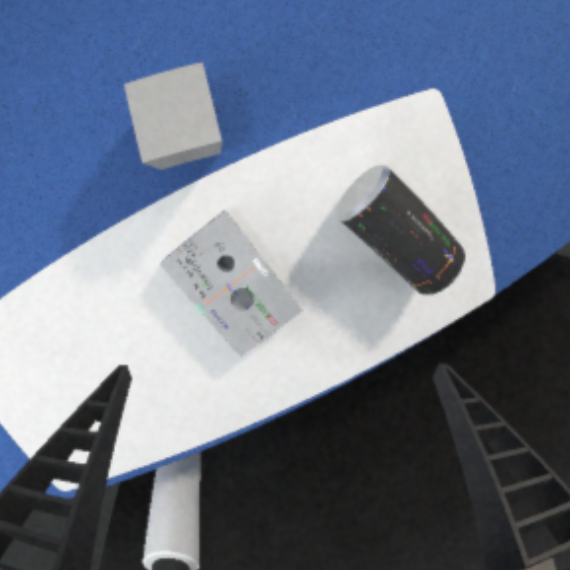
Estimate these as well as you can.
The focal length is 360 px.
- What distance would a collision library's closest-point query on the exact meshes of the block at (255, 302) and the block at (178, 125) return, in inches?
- 2.0 inches
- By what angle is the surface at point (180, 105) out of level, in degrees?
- 0 degrees
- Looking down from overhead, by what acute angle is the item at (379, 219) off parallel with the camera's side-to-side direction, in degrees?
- 39 degrees
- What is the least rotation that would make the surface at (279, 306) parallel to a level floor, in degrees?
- 0 degrees
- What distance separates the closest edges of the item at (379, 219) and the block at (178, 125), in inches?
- 4.5 inches
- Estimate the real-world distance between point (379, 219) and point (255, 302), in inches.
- 5.1 inches
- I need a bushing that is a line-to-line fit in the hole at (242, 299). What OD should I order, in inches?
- 0.8 inches
